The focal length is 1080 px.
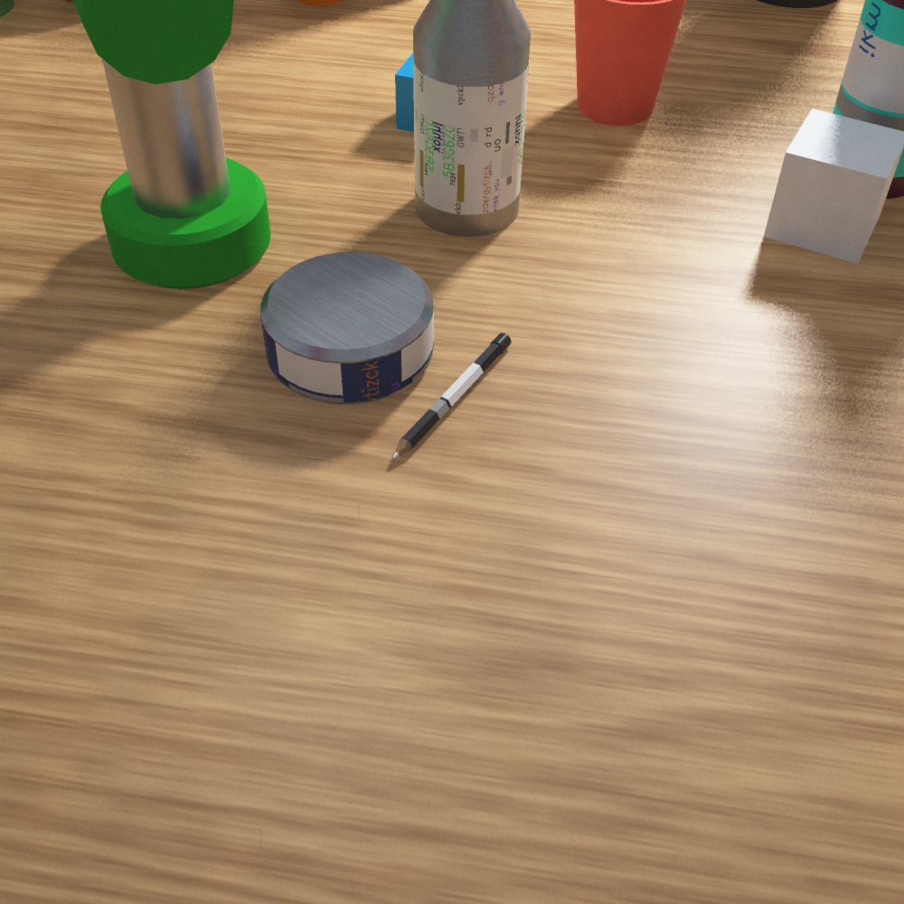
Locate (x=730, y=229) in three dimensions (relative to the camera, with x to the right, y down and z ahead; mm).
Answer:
(164, -131, 635)

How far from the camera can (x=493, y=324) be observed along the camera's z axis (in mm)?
571

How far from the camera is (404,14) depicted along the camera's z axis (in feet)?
2.725

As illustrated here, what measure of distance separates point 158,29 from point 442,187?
0.584 feet

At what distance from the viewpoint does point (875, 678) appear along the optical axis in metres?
0.423

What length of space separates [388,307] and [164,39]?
0.159 metres

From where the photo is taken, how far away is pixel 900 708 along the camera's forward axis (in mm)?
414

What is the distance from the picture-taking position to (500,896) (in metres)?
0.362

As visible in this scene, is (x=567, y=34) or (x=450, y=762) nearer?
(x=450, y=762)

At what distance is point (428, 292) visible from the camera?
537 millimetres

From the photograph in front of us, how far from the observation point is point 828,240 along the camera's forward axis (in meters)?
0.612

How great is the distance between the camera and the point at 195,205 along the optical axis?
0.571 m

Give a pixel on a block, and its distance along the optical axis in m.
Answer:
(833, 184), 0.590 m

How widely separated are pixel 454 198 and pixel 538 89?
18.8 centimetres

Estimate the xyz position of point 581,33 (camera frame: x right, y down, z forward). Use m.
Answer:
(0.082, -0.265, 0.684)

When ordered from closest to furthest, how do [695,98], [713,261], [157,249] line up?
[157,249] → [713,261] → [695,98]

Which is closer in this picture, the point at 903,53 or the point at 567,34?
the point at 903,53

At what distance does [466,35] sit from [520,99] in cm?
5.0
